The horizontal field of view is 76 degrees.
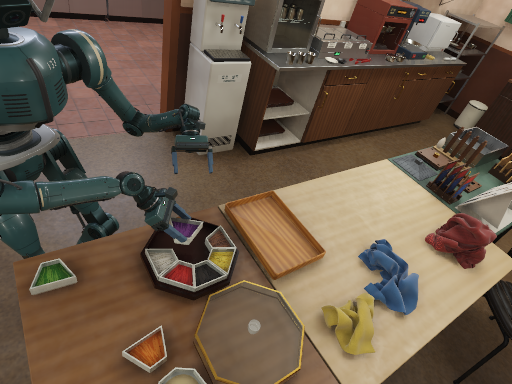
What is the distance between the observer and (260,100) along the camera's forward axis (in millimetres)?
2565

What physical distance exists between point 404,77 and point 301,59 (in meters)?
1.478

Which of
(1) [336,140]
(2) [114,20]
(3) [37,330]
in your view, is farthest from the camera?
(2) [114,20]

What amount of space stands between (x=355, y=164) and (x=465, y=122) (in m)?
2.325

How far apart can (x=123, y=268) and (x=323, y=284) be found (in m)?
0.623

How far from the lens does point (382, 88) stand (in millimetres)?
3210

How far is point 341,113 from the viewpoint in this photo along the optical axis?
3114 mm

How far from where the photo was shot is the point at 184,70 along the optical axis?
2585 mm

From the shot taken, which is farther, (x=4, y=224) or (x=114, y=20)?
(x=114, y=20)

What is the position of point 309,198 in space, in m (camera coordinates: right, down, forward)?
(0.226, 0.027, 1.373)

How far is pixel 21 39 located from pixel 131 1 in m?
4.360

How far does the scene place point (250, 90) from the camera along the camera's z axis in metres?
2.646

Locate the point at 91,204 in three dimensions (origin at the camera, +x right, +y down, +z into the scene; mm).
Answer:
(-690, 52, 1361)

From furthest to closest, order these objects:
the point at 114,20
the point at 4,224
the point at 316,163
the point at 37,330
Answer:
the point at 114,20 → the point at 316,163 → the point at 4,224 → the point at 37,330

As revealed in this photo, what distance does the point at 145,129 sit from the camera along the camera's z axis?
1.291 metres

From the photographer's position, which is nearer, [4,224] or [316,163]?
[4,224]

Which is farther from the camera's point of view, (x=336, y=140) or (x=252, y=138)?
(x=336, y=140)

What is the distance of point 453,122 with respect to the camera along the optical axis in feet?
15.288

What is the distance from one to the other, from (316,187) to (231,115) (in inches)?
55.41

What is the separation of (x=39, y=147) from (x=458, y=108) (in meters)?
5.261

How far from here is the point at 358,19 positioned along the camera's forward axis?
3.045 meters

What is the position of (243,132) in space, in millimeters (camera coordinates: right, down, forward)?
(-111, -527, 2873)

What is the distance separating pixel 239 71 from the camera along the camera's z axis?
2.385 m
